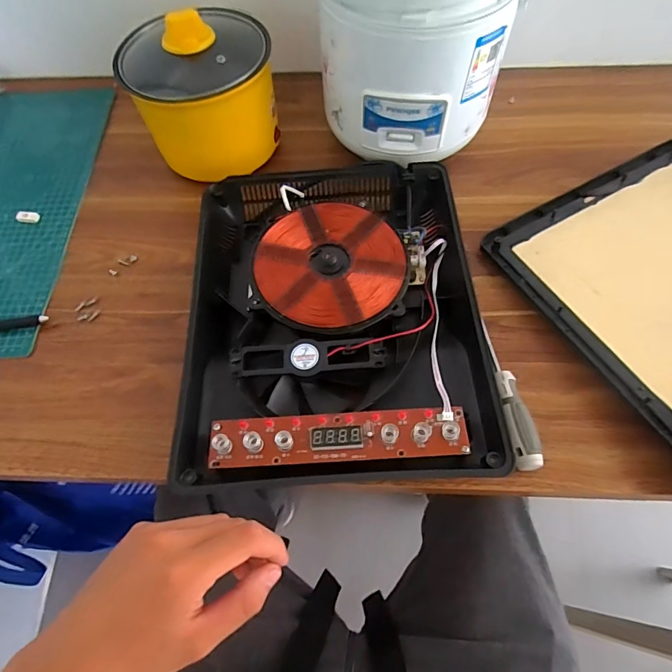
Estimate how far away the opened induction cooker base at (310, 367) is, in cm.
44.1
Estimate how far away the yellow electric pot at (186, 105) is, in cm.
51.8
